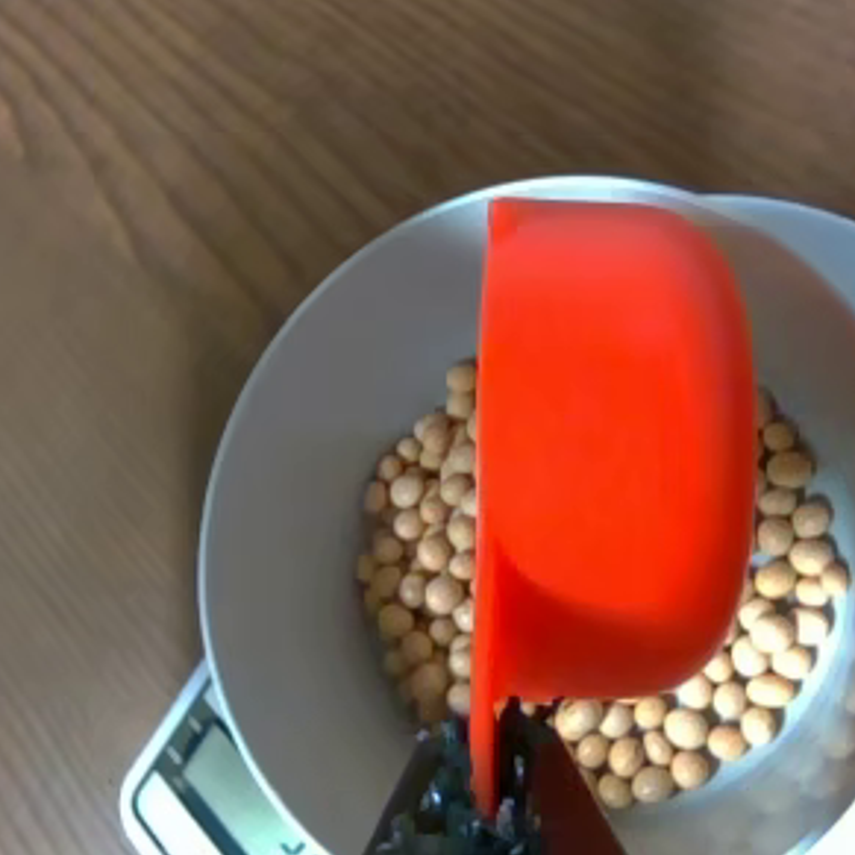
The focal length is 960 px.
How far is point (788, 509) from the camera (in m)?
0.169
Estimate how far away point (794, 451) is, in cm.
17.1
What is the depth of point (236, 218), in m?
0.294
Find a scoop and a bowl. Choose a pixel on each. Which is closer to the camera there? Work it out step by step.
Scoop: pixel (618, 439), depth ≈ 9.3 cm
Bowl: pixel (342, 386), depth ≈ 18.5 cm
Comparison: 9.3 < 18.5
Closer to the camera: scoop
